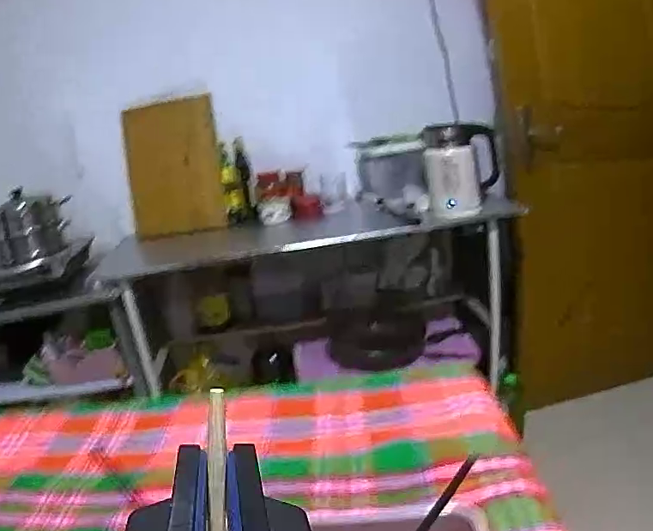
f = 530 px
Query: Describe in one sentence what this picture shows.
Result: A gripper holds a thin, light-colored stick above a table with a colorful plaid cloth, with kitchen items on metal counters against a pale wall and a brown door in the background.
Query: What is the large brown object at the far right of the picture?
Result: It is a door.
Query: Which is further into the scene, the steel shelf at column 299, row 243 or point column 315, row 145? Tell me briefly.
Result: Point column 315, row 145 is the farther one.
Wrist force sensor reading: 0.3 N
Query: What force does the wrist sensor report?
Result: The wrist sensor reports a force of 0.3 N.
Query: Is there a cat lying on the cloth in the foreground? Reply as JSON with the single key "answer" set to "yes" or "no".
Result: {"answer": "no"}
